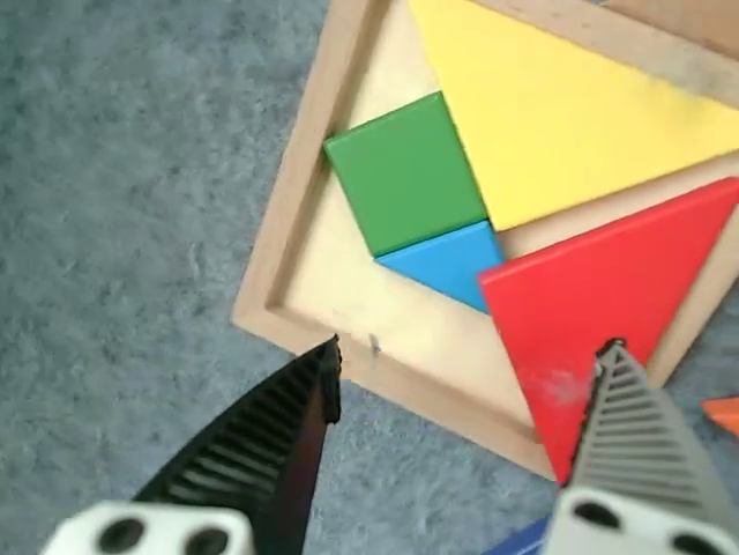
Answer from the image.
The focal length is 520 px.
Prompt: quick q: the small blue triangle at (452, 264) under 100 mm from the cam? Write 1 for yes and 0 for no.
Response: 0

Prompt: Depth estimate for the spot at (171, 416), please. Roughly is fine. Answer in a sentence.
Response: The depth is 195 mm.

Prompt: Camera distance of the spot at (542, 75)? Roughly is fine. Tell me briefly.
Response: 128 mm or so.

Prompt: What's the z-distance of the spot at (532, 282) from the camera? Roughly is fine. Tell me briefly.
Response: Depth: 142 mm.

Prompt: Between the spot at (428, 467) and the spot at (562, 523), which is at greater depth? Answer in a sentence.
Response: The spot at (428, 467) is farther.

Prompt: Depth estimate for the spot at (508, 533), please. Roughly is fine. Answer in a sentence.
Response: It's about 176 mm away.

